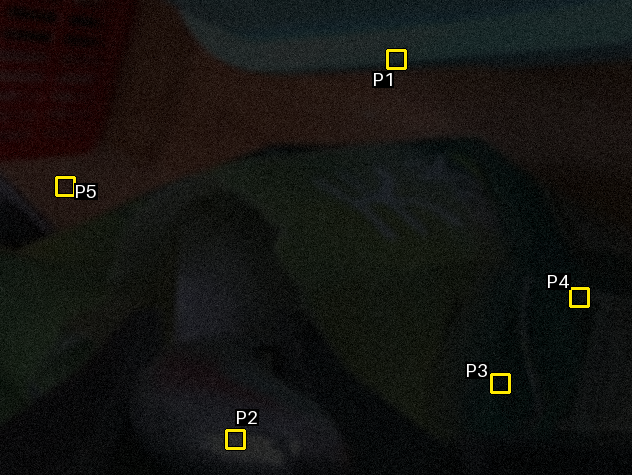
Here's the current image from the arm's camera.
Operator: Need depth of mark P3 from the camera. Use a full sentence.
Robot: Seen from the camera, mark P3 lies at a depth of 19.5 centimetres.
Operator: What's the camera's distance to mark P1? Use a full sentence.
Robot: The range from the camera to mark P1 is 27.9 centimetres.
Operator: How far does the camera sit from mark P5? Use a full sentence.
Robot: Relative to the camera, mark P5 sits at a depth of 62.5 centimetres.
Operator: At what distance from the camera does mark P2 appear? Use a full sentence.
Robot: The camera sees mark P2 at a depth of 8.4 centimetres.
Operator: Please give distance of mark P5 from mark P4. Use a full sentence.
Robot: Mark P5 and mark P4 sit about 50.1 centimetres from each other.
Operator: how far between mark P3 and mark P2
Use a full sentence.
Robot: The distance from mark P3 to mark P2 is 12.5 centimetres.
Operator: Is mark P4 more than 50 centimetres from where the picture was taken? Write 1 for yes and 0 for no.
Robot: 0
